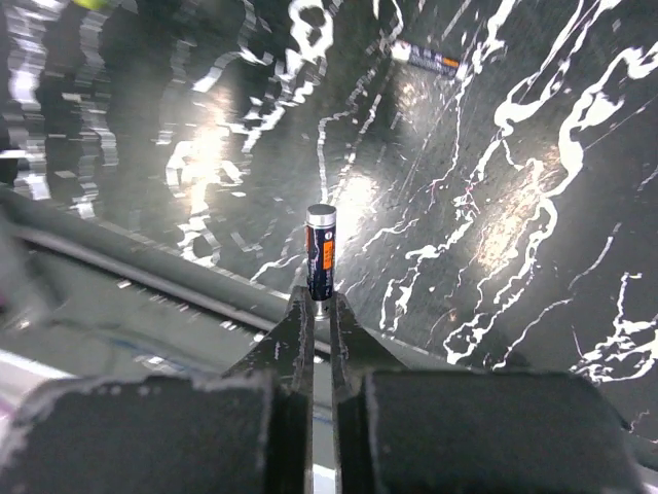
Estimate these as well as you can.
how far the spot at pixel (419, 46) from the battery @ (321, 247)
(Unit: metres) 0.156 metres
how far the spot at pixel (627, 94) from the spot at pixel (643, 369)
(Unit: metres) 0.210 metres
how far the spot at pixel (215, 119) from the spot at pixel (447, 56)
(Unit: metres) 0.144 metres
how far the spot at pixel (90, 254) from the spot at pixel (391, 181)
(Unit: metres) 0.236 metres
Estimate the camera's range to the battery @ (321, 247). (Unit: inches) 5.2 inches
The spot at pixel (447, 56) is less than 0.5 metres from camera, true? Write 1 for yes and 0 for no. 1
